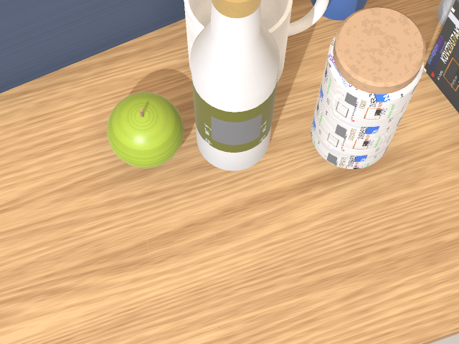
the bottle at pixel (234, 84) distance from viewpoint (cm): 56.5
the bottle at pixel (234, 84) to pixel (143, 286) dist (cm): 19.1
camera-to-jar at pixel (366, 86) distance (cm): 56.6
pixel (138, 104) depth value (cm): 66.3
pixel (143, 286) range from camera (cm): 67.0
range to pixel (404, 137) (cm): 71.4
